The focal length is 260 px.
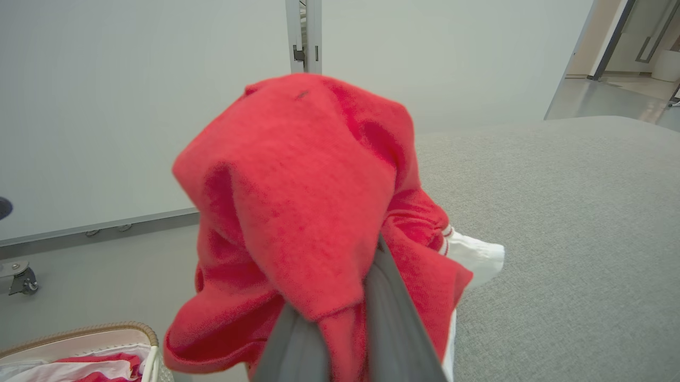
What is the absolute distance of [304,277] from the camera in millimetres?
63

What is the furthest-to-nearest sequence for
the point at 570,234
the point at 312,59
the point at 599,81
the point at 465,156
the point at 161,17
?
the point at 599,81 → the point at 312,59 → the point at 161,17 → the point at 465,156 → the point at 570,234

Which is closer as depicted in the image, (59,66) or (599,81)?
(59,66)

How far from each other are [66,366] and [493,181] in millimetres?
733

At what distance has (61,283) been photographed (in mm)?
633

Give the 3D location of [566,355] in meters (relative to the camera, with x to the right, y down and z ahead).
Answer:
(0.183, 0.135, 0.202)

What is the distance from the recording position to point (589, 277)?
10.06 inches

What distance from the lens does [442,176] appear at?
0.406 meters

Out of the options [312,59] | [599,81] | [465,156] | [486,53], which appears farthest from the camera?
[599,81]

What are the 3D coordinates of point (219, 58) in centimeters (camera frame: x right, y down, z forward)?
(-28.1, -30.6, 59.9)

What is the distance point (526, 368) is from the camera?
19.7 cm

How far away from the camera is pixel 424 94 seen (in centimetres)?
82.5

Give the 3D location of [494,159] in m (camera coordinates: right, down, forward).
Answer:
(0.268, -0.051, 0.450)

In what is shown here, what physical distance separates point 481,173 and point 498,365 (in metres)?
0.286

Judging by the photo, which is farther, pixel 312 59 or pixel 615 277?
pixel 312 59

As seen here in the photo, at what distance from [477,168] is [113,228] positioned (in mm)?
1030

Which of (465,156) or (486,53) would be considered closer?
(465,156)

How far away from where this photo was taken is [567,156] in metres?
0.463

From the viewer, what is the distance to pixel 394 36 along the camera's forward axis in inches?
27.47

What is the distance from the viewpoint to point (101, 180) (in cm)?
65.0

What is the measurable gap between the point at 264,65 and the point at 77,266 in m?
0.741

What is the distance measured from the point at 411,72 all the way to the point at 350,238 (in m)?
0.815

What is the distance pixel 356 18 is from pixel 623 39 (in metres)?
4.193
